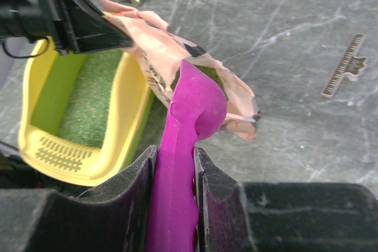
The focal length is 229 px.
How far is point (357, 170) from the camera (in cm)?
39.9
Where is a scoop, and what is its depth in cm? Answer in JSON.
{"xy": [193, 105], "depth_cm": 17.1}
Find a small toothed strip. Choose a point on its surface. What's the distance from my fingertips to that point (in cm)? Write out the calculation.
Where the fingertips would meet: pixel (177, 153), depth ≈ 14.9 cm
Small toothed strip: pixel (345, 65), depth ≈ 44.5 cm
Forward = object depth - fingertip depth = 44.5 - 14.9 = 29.6 cm
Right of the fingertips ≈ 32.0 cm
Down from the fingertips ≈ -13.5 cm
Total distance = sqrt(forward^2 + right^2 + down^2) = sqrt(29.6^2 + 32.0^2 + (-13.5)^2) = 45.6 cm
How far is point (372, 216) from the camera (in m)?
0.032
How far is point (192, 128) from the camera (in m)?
0.154
